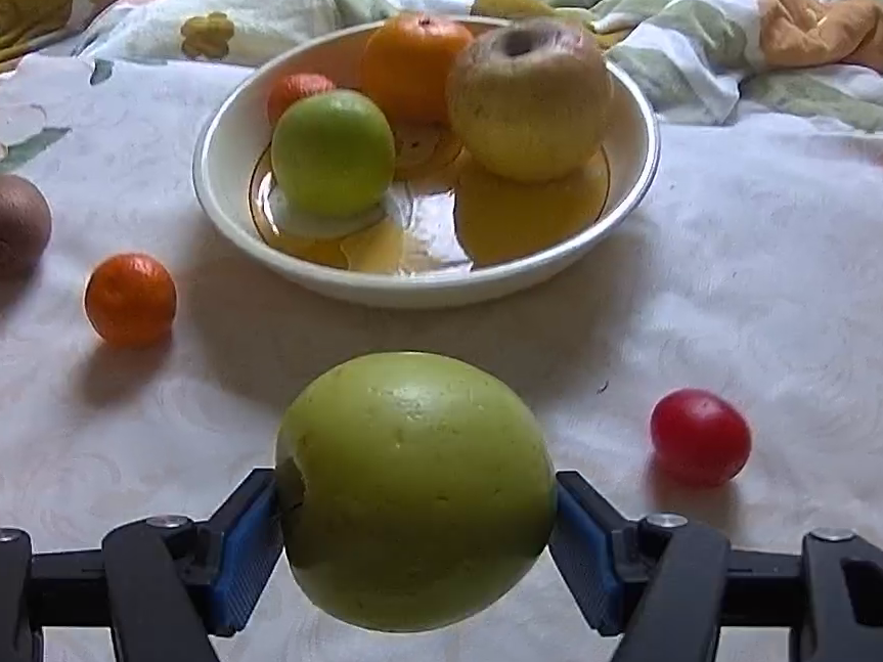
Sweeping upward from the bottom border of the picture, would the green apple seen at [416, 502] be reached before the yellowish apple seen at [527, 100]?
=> yes
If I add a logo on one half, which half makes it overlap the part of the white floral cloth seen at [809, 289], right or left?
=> right
